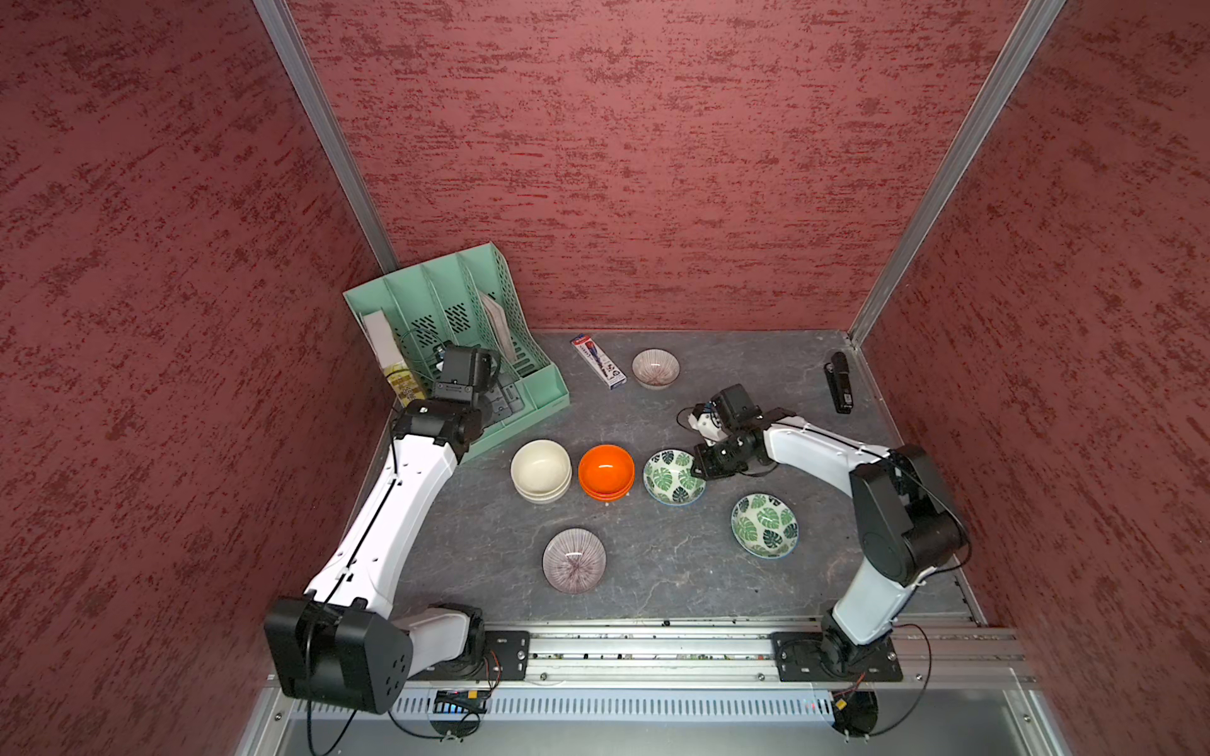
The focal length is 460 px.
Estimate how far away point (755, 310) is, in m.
1.223
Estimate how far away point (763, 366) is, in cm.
117.1
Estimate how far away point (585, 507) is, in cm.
92.5
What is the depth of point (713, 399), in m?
0.811
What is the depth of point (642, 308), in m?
1.217
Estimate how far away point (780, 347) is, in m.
1.204
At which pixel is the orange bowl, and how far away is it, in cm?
(605, 473), 92.8 cm
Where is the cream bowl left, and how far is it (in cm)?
(542, 469), 92.7 cm
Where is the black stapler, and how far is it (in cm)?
(837, 373), 113.3 cm
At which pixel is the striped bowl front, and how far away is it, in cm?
(574, 560), 84.3 cm
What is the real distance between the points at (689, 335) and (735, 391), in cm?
47.3
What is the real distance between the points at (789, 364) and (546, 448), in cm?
66.1
